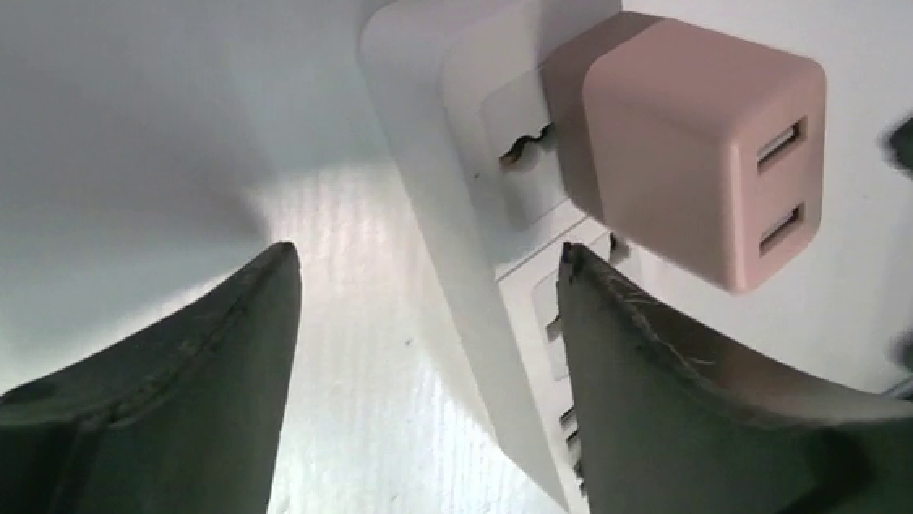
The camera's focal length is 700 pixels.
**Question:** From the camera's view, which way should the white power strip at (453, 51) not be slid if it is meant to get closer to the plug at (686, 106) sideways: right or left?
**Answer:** left

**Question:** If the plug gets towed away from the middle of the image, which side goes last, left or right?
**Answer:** left

